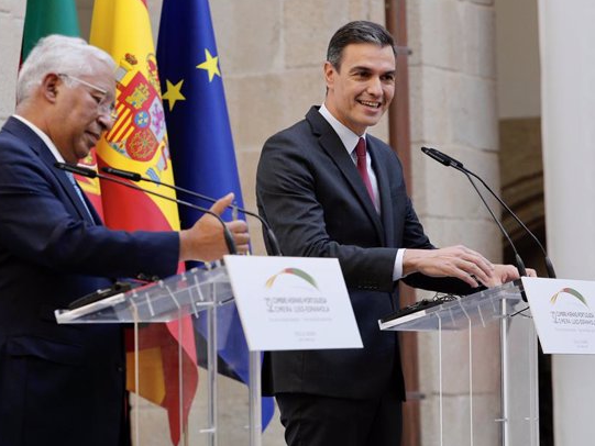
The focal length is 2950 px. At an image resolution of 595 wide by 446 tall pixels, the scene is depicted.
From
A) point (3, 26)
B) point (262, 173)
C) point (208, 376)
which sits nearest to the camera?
point (208, 376)

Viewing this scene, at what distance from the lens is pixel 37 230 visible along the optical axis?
20.6 ft

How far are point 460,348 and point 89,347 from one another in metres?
1.06

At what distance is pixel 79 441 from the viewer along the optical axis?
6.41 meters

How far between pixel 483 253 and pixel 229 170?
98.0 inches

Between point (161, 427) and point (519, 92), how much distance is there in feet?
36.6

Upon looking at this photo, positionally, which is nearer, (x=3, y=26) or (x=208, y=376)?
(x=208, y=376)

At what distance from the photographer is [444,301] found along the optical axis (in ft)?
22.9

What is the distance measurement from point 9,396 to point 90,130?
701 millimetres

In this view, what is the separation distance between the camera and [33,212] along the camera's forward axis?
631 cm

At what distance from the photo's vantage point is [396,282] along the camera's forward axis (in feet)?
25.2

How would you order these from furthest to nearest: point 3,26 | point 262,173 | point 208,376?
1. point 3,26
2. point 262,173
3. point 208,376

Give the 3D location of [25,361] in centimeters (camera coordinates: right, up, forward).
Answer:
(-58, -30, 634)

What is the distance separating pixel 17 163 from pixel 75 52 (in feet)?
1.41

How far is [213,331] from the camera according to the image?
6.12 metres

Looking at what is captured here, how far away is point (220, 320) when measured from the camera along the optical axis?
20.1 feet

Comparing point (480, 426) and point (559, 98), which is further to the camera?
point (559, 98)

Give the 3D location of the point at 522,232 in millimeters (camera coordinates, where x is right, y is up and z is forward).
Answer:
(1404, -58, 18401)

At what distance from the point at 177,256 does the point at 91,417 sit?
410mm

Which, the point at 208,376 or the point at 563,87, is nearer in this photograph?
the point at 208,376

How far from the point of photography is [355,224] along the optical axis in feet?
24.6

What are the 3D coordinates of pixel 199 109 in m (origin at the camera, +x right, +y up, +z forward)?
(-0.36, 0.42, 10.94)

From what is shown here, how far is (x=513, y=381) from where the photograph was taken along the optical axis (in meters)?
7.14
